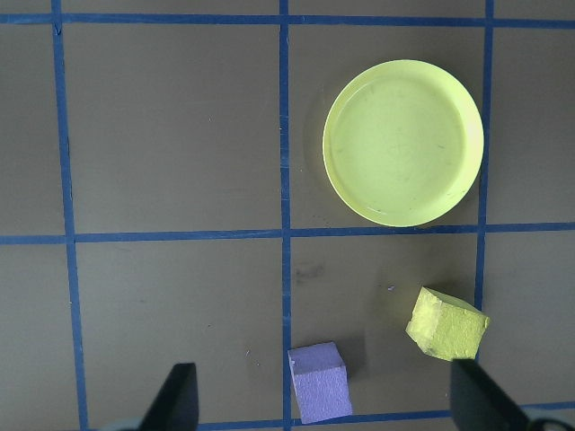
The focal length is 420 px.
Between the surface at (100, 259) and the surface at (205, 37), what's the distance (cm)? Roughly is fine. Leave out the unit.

27

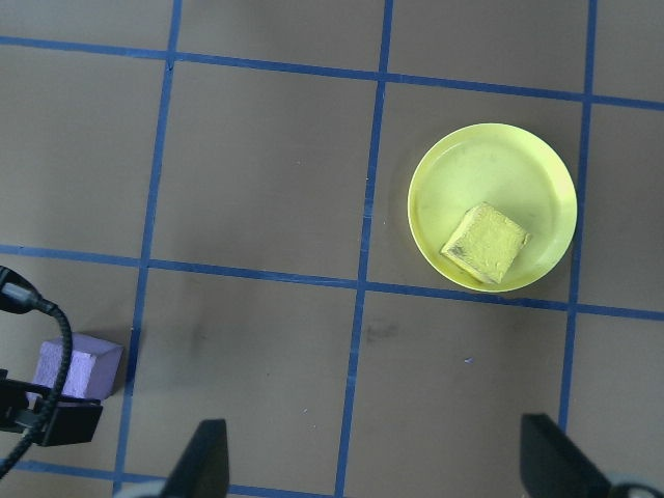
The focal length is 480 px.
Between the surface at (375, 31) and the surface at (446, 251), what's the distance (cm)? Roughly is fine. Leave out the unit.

26

